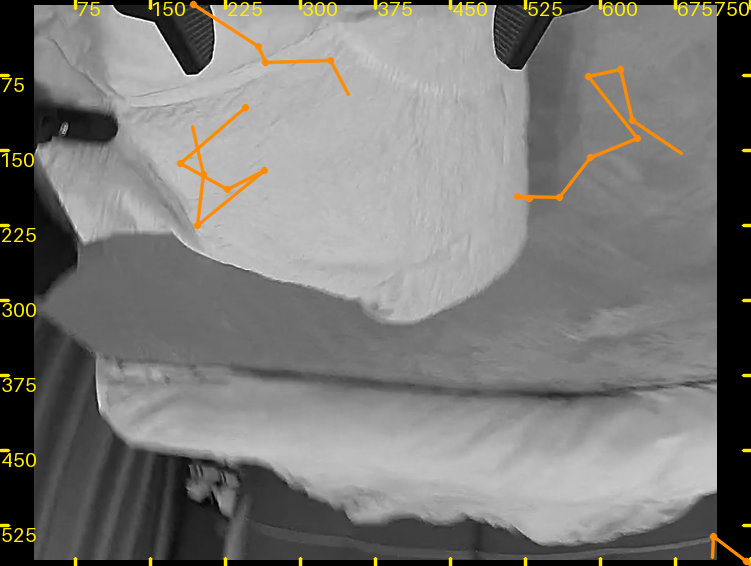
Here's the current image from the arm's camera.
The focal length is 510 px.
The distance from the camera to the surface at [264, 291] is 27.3 in.
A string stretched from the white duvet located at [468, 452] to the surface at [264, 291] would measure 19.5 in.
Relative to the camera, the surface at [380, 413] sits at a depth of 37.0 in.
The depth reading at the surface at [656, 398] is 34.2 in.
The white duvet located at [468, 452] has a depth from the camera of 35.6 in.
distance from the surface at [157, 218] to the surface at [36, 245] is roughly 16.3 in
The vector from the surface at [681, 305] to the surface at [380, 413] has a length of 22.0 in.
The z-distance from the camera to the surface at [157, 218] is 11.1 in.
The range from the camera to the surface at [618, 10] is 10.9 in.
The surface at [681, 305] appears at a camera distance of 23.9 in.
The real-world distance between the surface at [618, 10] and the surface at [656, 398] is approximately 32.2 in.
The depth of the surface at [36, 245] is 22.0 in.
